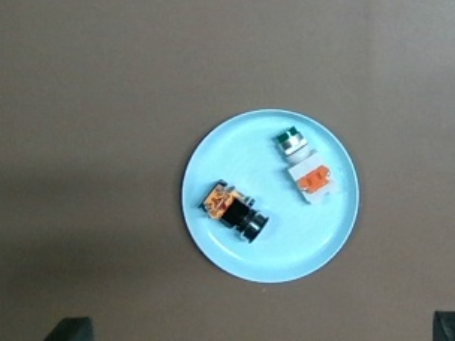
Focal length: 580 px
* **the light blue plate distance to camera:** 625 mm.
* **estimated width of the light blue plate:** 184 mm.
